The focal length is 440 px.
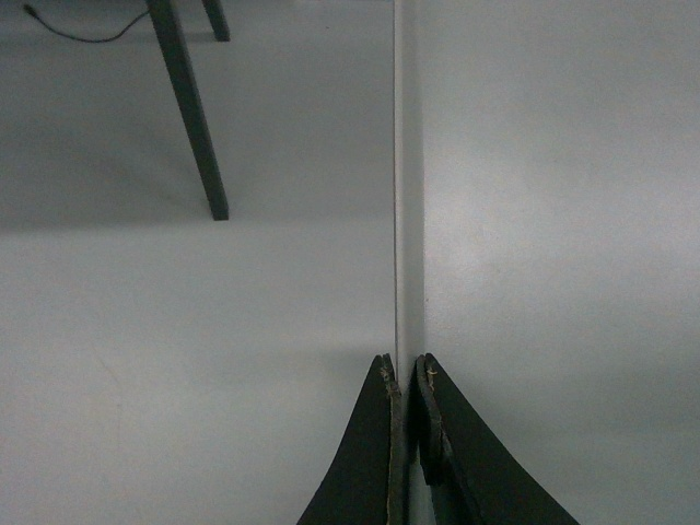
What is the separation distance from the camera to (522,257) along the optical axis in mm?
107

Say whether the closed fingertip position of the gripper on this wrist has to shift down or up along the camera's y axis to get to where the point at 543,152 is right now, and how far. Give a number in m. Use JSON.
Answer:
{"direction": "up", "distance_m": 0.056}

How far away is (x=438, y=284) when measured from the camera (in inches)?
4.41

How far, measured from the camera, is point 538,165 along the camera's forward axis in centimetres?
12.1

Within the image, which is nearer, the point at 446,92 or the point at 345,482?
the point at 345,482

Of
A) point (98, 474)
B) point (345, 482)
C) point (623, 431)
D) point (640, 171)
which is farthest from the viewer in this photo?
point (98, 474)

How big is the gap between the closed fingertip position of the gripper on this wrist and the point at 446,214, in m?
0.044

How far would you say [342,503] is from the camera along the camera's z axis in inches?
2.39

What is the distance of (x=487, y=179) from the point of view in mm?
118

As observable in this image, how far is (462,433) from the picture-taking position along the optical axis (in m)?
0.073

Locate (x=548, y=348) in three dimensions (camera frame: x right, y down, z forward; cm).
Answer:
(4.6, 1.9, 10.8)

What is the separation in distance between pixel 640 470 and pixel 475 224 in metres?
0.070

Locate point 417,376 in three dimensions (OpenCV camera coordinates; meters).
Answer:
(0.011, 0.022, 0.090)

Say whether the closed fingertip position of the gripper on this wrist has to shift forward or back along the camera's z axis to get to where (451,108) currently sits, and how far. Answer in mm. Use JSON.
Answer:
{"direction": "forward", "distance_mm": 30}

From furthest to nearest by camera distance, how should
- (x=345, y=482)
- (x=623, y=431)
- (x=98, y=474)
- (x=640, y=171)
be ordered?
(x=98, y=474) → (x=640, y=171) → (x=623, y=431) → (x=345, y=482)

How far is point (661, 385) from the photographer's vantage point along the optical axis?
11.0cm

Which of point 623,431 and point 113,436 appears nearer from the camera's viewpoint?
point 623,431

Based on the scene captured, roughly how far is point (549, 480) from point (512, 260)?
1.99 inches

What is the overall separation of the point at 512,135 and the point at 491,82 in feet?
0.063

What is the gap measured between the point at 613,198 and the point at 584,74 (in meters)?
0.041

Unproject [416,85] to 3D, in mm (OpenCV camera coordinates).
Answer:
(17, -59, 139)

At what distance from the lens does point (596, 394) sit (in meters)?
0.106

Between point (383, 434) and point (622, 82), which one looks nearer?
point (383, 434)

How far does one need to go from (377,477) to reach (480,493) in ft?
0.049

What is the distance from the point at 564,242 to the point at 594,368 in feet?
0.108

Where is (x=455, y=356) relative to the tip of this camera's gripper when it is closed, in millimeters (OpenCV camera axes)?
(15, -1, 12)

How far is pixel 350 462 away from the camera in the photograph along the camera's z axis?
67mm
